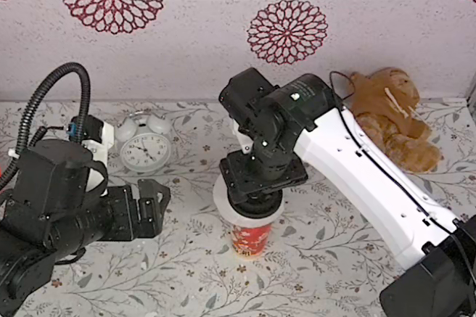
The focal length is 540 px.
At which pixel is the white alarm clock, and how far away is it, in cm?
(146, 138), 105.1 cm
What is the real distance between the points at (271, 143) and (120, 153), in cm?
49.7
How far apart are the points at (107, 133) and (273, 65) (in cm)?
66.9
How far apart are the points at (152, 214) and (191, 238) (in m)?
0.412
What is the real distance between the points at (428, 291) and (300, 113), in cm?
22.2
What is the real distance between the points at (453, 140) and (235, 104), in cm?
69.8
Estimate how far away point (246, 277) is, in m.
0.963
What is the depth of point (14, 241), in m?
0.487
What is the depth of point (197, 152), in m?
1.154
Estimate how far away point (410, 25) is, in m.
1.137
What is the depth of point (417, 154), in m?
1.016
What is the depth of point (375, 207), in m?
0.566
